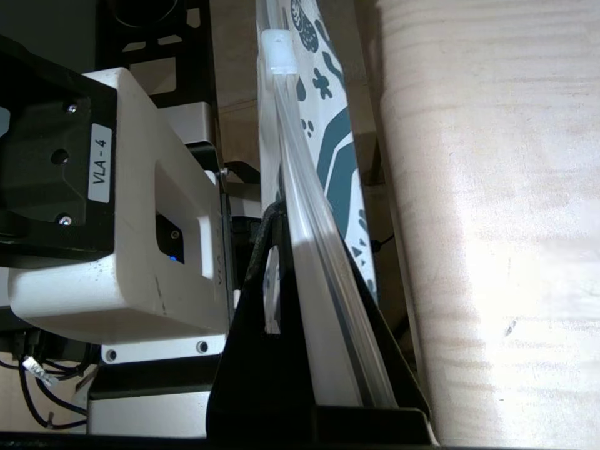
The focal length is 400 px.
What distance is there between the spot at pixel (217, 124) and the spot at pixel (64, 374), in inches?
Close to 12.8 in.
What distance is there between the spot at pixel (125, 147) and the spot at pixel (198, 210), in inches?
Close to 6.3 in.
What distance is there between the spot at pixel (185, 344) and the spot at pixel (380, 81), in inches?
Close to 11.8 in.
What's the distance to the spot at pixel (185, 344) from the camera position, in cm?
Around 39.4 cm.
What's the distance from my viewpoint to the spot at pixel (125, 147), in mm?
Around 209 mm.
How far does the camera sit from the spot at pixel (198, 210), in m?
About 0.367 m.
